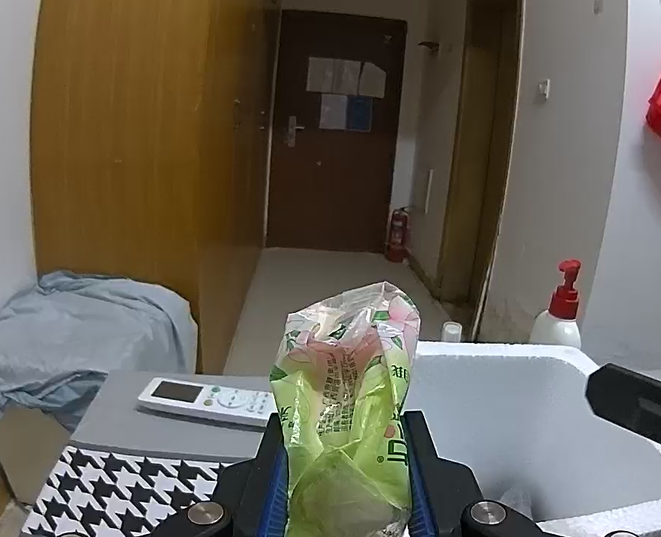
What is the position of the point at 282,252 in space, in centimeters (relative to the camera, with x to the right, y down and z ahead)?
(-40.3, -14.1, 390.5)

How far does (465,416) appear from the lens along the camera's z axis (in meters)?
0.283

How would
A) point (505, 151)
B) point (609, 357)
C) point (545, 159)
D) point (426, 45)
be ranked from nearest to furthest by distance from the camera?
point (609, 357) → point (545, 159) → point (505, 151) → point (426, 45)

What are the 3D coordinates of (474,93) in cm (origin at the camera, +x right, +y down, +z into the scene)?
(86.9, -108.8, 259.4)

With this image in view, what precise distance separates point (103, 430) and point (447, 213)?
2690mm

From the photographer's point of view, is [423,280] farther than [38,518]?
Yes

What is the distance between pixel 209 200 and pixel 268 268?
1.908 meters

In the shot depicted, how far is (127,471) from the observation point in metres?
0.354

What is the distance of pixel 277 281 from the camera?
3.189 metres

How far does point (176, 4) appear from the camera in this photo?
1.139 metres

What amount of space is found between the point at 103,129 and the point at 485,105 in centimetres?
219.2

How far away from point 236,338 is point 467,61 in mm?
2109

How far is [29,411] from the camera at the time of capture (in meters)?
0.901

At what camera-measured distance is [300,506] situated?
0.317 ft

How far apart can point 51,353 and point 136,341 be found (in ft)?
0.740

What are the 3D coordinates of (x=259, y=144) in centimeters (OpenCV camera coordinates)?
(-47.8, -84.4, 302.4)

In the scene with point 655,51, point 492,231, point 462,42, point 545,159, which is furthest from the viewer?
point 462,42

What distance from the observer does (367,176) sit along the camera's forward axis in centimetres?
384.9

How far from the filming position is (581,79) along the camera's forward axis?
1.402 metres

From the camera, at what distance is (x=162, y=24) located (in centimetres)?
115.3

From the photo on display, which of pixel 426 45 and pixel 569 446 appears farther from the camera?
pixel 426 45

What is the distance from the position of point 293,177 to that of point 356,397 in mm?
3808
